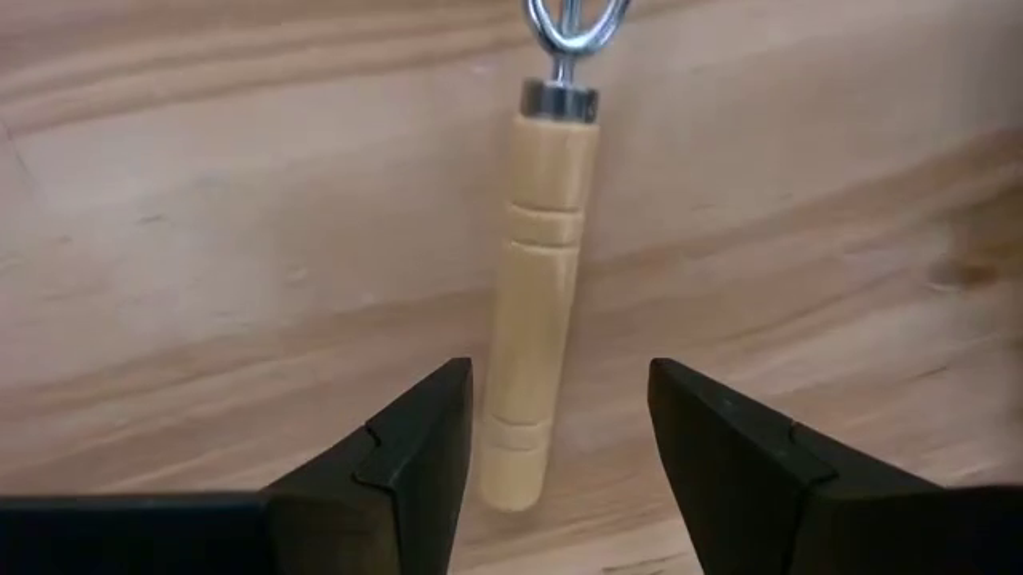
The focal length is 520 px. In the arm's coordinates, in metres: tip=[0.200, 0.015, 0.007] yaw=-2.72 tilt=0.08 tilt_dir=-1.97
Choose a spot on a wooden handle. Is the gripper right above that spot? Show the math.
Wooden handle: pixel (552, 152)
Going straight down, the gripper lands at: (563, 355)
Error right in the picture ≈ -0.005 m
Error up in the picture ≈ 0.046 m
Picture right, in the arm's axes = (cos(yaw), sin(yaw)) = (cos(-2.72), sin(-2.72)) = (-0.912, -0.409)
Picture up, in the arm's axes = (-sin(yaw), cos(yaw)) = (0.409, -0.912)
Move = error right · picture right + error up · picture up = -0.005 · (-0.912, -0.409) + 0.046 · (0.409, -0.912) = (0.023, -0.040) m
New position = tip + move = (0.200, 0.015) + (0.023, -0.040) = (0.223, -0.025) m
Distance to move = √(0.023² + (-0.040)²) = 0.046 m
Lined up (within 0.02 m)? 0.046 ≥ 0.02, so no
